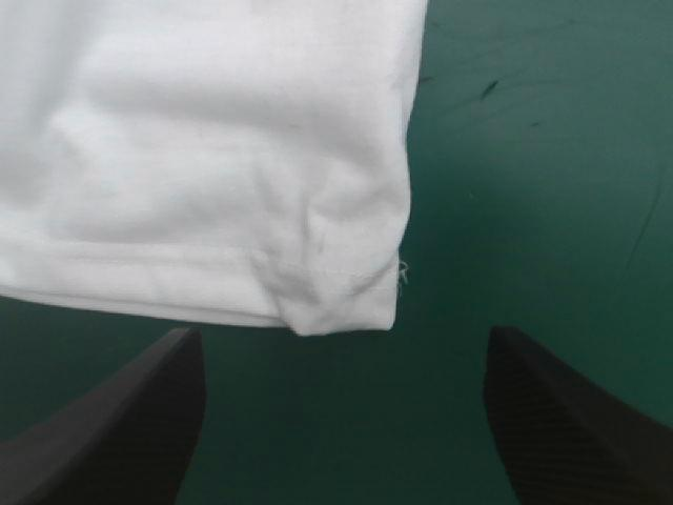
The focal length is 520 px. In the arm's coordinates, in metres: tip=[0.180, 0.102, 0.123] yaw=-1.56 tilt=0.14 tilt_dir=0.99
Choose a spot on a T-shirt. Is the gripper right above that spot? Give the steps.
T-shirt: pixel (211, 158)
Spot straight below the gripper: (357, 287)
Gap right in the picture ≈ -0.046 m
Gap up in the picture ≈ 0.040 m
Picture right, in the arm's axes = (cos(yaw), sin(yaw)) = (cos(-1.56), sin(-1.56)) = (0.011, -1.000)
Picture up, in the arm's axes = (-sin(yaw), cos(yaw)) = (1.000, 0.011)
Move = gap right · picture right + gap up · picture up = -0.046 · (0.011, -1.000) + 0.040 · (1.000, 0.011) = (0.039, 0.046) m
Target = tip + move = (0.180, 0.102) + (0.039, 0.046) = (0.219, 0.148) m
Length of the move = √(0.039² + 0.046²) = 0.060 m
Lined up (within 0.02 m)? 0.060 ≥ 0.02, so no
